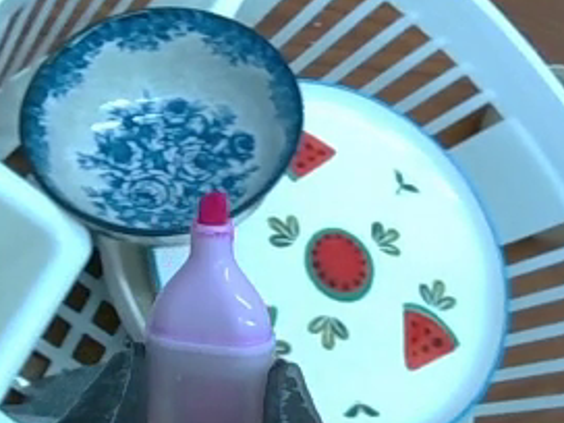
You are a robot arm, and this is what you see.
Question: What's the camera depth reading for the spot at pixel (106, 59)?
Answer: 36.8 centimeters

Question: Is it more than 27 centimeters from the camera to the spot at pixel (278, 123)?
Answer: yep

Question: Less than 16 centimeters between the lens and the spot at pixel (48, 309)?
Answer: nope

